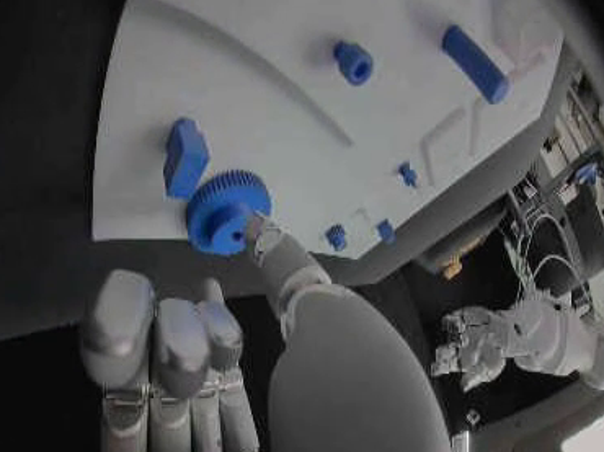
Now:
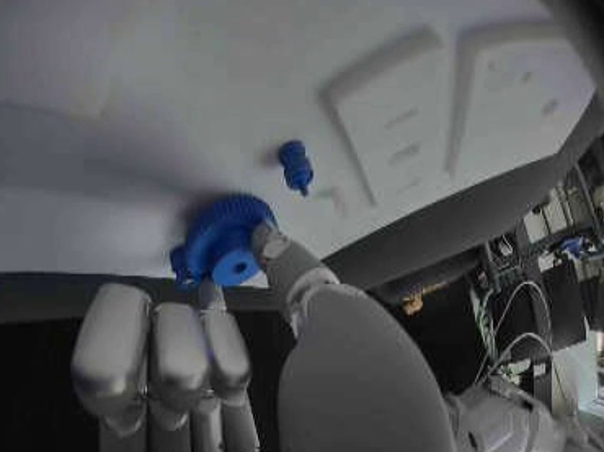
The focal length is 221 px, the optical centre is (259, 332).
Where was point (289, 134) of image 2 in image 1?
[404, 156]
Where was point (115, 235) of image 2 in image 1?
[310, 213]
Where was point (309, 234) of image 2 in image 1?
[395, 208]
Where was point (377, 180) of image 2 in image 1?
[436, 169]
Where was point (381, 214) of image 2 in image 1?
[433, 187]
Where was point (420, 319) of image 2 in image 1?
[459, 280]
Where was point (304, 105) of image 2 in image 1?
[412, 143]
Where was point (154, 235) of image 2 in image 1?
[327, 213]
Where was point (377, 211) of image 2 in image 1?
[432, 186]
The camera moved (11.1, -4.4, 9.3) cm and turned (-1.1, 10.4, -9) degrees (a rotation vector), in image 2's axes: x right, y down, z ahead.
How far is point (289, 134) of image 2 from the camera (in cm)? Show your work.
Match in image 1: (404, 156)
Lens distortion: too large to triangulate
Depth ≈ 8.3 cm
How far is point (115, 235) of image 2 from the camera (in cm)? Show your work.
Match in image 1: (310, 213)
Lens distortion: too large to triangulate
Depth ≈ 10.8 cm
